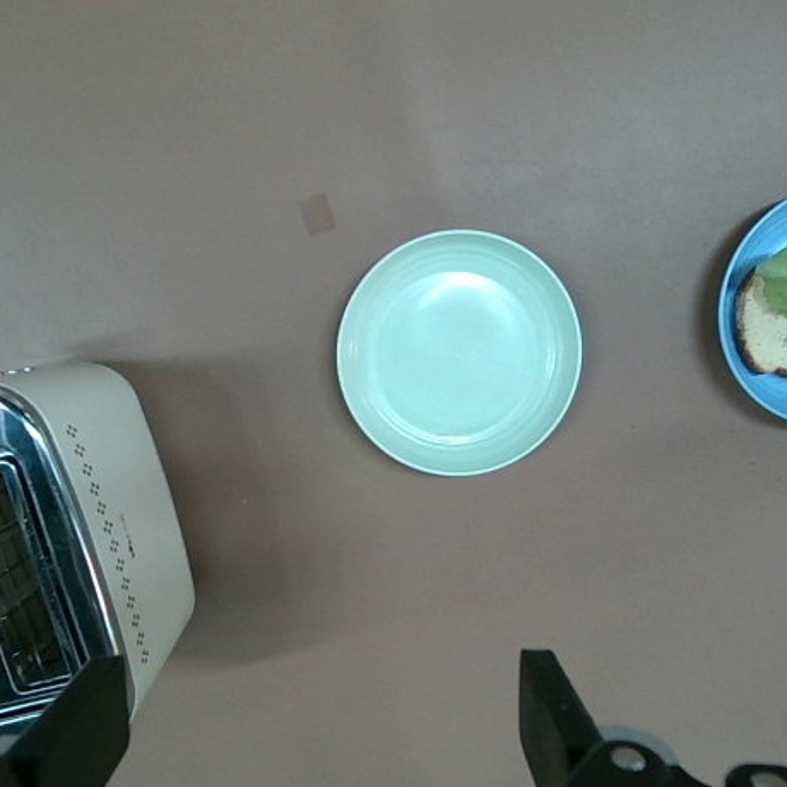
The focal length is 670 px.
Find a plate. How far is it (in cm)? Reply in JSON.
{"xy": [461, 331], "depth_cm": 55.1}
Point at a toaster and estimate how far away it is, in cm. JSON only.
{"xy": [31, 464], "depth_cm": 38.5}
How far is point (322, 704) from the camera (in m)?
0.605
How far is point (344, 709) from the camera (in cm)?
60.7
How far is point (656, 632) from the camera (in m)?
0.599
